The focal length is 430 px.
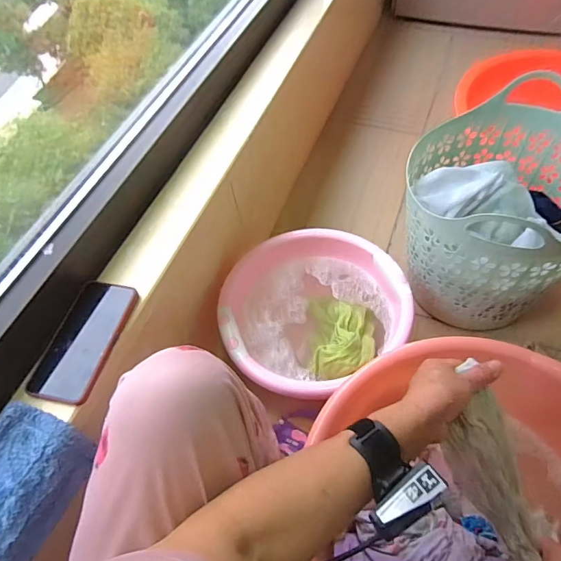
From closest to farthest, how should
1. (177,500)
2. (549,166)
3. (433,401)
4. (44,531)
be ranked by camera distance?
(177,500)
(433,401)
(44,531)
(549,166)

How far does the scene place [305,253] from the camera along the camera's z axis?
2.848 feet

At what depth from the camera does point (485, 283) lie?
696mm

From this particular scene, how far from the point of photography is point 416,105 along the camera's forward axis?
128.4cm

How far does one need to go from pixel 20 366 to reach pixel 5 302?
0.08 metres

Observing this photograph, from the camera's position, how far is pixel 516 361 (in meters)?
0.64

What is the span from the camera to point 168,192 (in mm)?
724

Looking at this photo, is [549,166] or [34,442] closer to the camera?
[34,442]

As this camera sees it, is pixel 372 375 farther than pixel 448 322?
No

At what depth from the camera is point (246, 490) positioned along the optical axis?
0.33 meters

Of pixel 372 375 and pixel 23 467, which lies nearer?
pixel 23 467

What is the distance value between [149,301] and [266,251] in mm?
297

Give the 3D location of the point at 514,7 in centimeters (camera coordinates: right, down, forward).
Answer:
(80.7, -92.0, 147.7)

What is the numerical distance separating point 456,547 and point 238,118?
770mm

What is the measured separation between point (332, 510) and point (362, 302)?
0.52 meters

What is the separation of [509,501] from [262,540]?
334mm

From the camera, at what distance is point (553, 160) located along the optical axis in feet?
2.65

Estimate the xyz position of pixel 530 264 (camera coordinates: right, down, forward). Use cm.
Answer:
(37.9, -2.2, 62.3)

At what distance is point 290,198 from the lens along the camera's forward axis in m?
1.12

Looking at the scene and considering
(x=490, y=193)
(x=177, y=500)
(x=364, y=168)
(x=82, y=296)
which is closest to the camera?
(x=177, y=500)

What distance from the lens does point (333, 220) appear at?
106.3cm

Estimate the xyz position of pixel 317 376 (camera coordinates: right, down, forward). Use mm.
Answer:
(69, 172, 740)

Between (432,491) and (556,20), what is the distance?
5.805 feet
